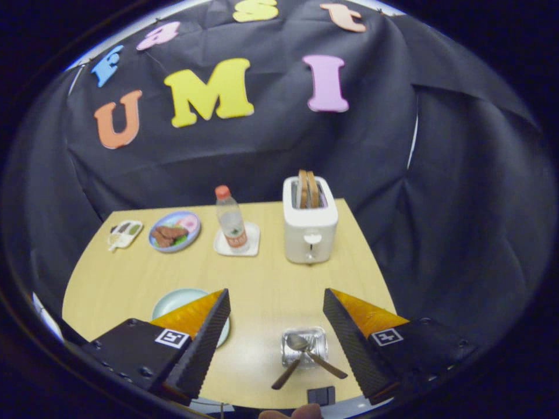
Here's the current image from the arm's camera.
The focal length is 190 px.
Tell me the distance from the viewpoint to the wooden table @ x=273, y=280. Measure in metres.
0.444 metres
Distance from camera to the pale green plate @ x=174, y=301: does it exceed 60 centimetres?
no
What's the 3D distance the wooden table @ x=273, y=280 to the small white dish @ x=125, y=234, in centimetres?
62.1 centimetres
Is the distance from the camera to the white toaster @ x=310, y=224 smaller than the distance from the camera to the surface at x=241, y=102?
yes
